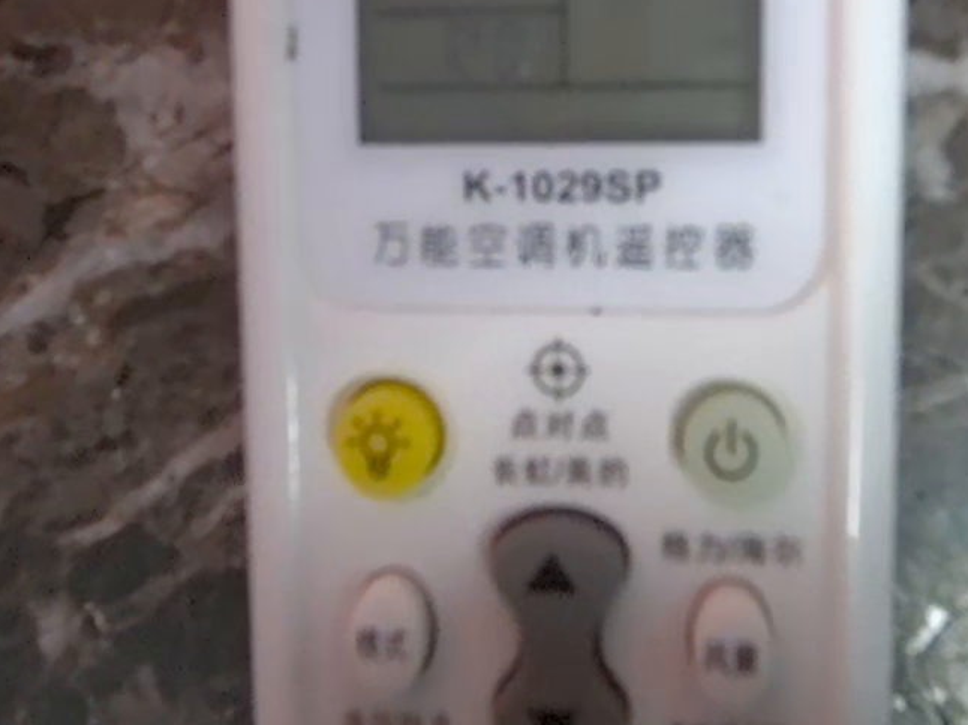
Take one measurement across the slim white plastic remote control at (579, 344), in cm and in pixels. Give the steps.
Physical size ~ 4.8 cm
Edge pixels: (243, 344), (896, 344)
Apparent size = 896 - 243 = 653 px
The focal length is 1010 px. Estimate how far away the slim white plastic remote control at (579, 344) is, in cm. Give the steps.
Depth = focal length * physical size / apparent size = 1010 * 4.8 / 653 = 7.4 cm
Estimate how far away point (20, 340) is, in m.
0.10
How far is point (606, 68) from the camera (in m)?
0.07
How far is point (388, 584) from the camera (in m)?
0.07
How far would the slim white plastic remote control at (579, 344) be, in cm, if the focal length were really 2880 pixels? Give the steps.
Depth = focal length * physical size / apparent size = 2880 * 4.8 / 653 = 21.2 cm
